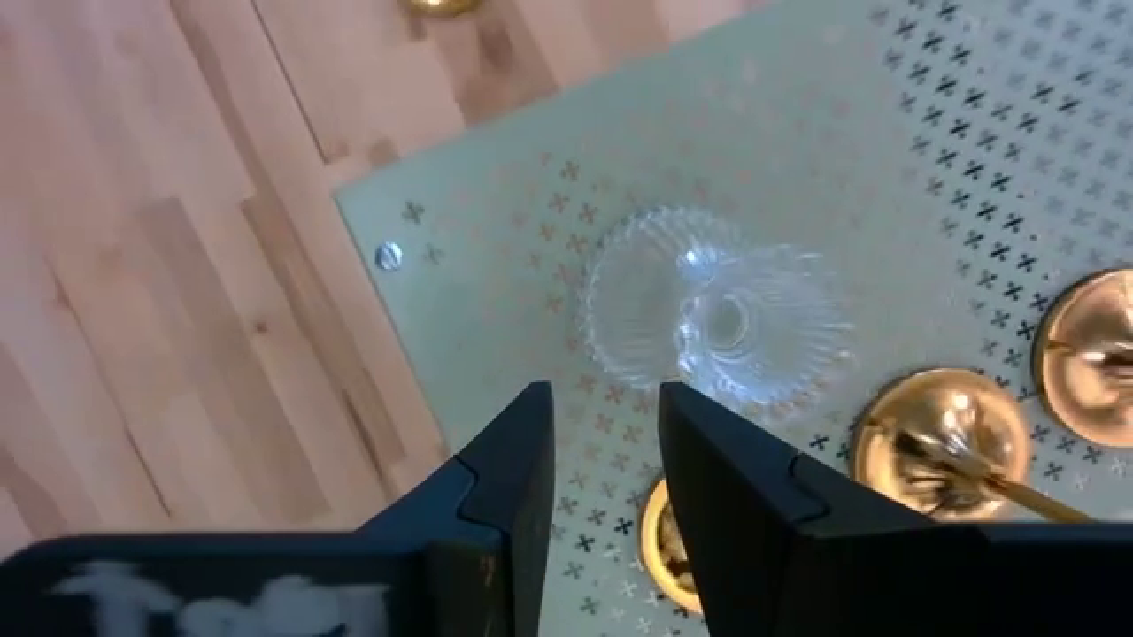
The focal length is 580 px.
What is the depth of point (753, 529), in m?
0.069
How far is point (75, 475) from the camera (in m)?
0.358
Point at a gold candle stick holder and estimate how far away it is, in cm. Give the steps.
Position in the image: (1084, 345)
Endpoints: (1082, 282), (1082, 436)
Apparent size = 436 − 282 = 154 px
Real size ≈ 5.8 cm
Distance from the camera = focal length × real size / apparent size = 580 × 5.8 / 154 = 21.8 cm
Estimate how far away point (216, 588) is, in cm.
3.3
